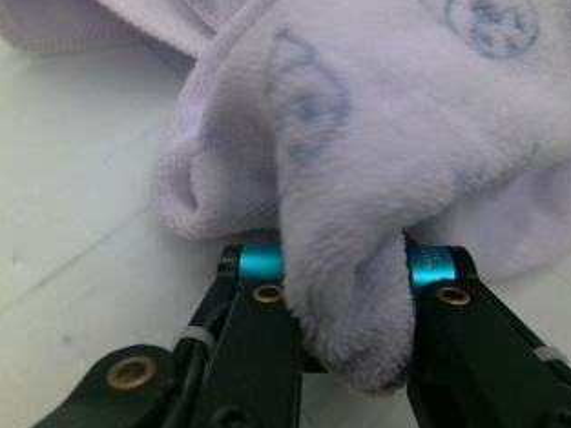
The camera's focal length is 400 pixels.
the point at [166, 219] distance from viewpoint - 0.116 metres
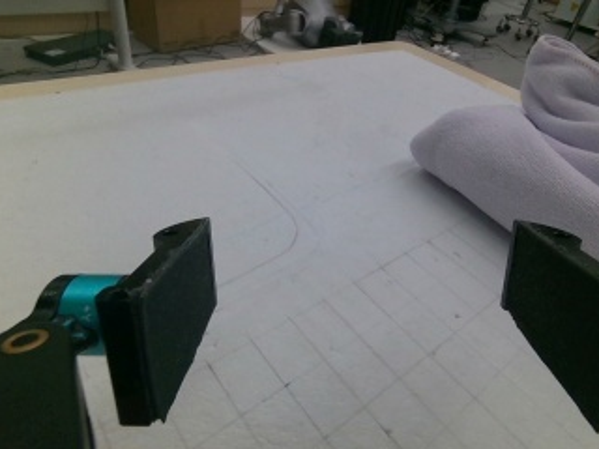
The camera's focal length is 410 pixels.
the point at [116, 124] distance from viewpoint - 0.288 metres
